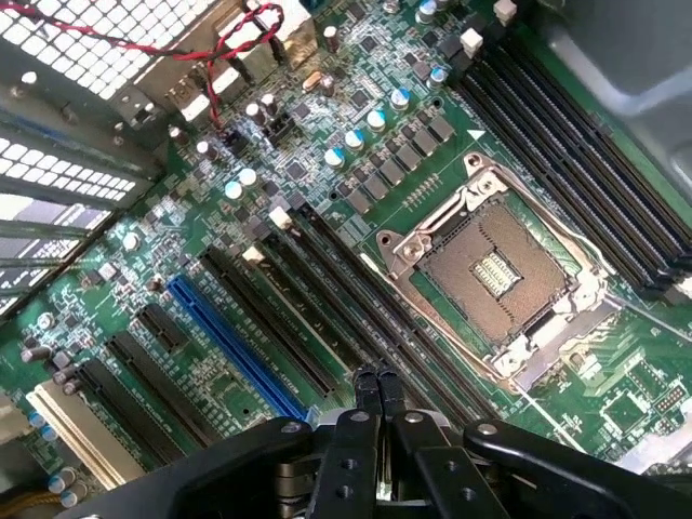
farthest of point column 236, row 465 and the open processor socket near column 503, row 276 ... The open processor socket near column 503, row 276.
